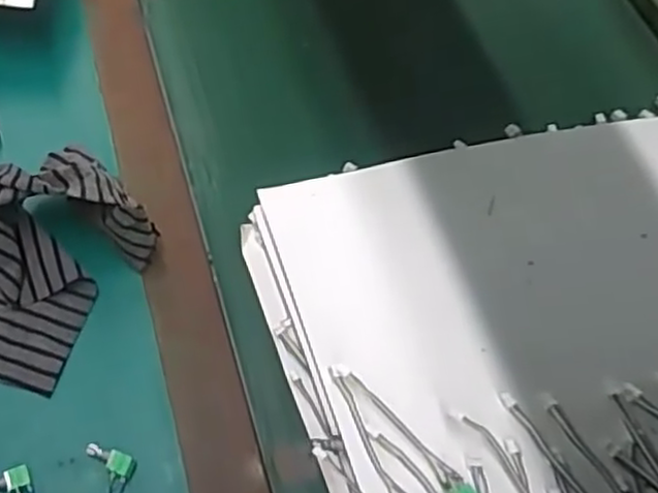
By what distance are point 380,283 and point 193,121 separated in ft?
0.682

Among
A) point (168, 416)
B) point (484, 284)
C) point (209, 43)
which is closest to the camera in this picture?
point (168, 416)

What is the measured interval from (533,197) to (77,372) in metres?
0.303

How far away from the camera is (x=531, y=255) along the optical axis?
0.475m

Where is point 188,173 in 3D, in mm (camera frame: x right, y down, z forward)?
(-105, -54, 518)

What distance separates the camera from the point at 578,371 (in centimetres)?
43.7

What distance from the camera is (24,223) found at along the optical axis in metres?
0.448

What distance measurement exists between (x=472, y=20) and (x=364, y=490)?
0.432 m

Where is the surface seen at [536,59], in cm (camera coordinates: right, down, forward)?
(15.5, -14.8, 64.3)

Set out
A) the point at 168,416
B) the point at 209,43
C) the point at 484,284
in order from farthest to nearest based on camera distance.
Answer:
the point at 209,43 > the point at 484,284 > the point at 168,416

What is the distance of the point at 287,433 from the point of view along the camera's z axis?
444 millimetres

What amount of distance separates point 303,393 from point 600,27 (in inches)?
16.82

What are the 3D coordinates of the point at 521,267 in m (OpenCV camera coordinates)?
(0.106, 0.014, 0.469)

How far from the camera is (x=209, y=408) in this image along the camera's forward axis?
42.5cm

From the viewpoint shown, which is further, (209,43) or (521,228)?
(209,43)

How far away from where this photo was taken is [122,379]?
417mm

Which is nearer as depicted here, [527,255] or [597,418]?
[597,418]

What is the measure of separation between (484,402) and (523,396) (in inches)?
0.82

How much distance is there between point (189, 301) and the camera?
1.498ft

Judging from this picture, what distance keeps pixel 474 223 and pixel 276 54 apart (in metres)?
0.241

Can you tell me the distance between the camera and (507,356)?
0.437 m

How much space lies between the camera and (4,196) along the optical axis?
1.319 feet
